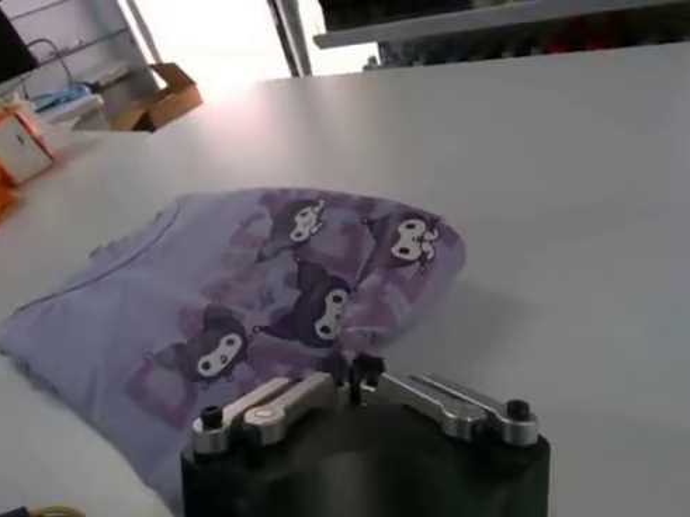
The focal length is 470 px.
- I want the one farther from the camera, the spot at (13, 468) or the spot at (635, 423).
= spot at (13, 468)
- Report the depth value at the spot at (145, 450). Report lengths in centimetres. Leave out the unit.
= 22.6
- The spot at (145, 450) from the spot at (635, 423), distance? Report lengths in centimetres. Leave out the unit.
= 21.7
- Depth reading at the spot at (678, 270)? Report lengths in centimetres. Leave out the unit.
= 22.6
- From the camera, how far is the spot at (172, 478)? Report lengths in centimetres. Leave out the unit.
= 21.7
